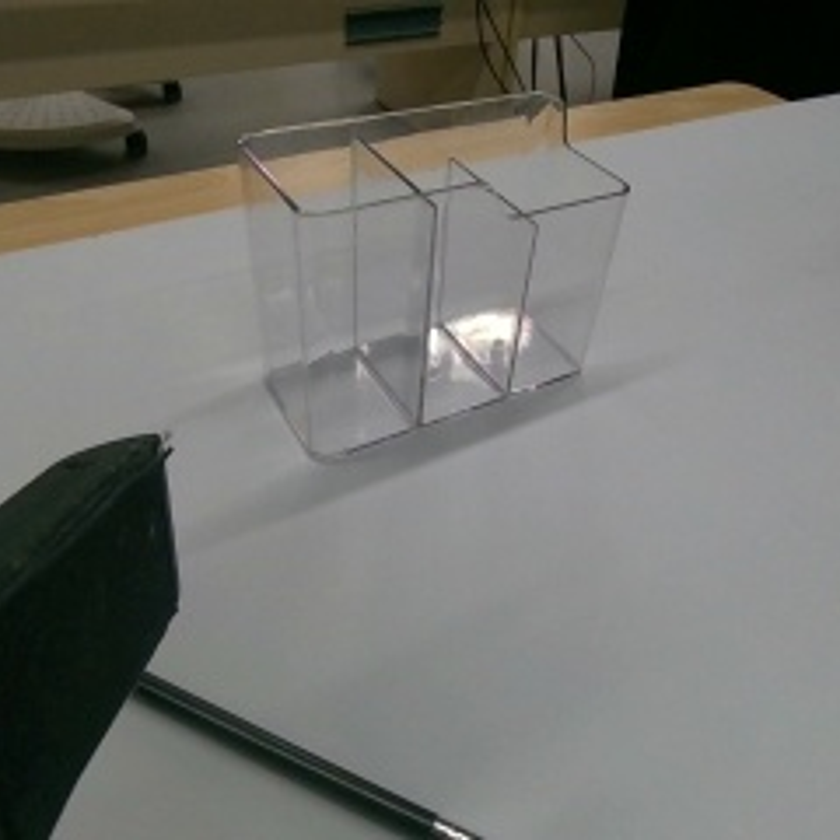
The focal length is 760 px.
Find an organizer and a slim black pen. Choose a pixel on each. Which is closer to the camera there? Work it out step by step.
Organizer: pixel (435, 215), depth ≈ 23.4 cm
Slim black pen: pixel (376, 799), depth ≈ 19.2 cm
Compare the depths: 19.2 < 23.4
Closer: slim black pen
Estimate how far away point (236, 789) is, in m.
0.20
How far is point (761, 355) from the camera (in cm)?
35.2
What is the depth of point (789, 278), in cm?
40.5
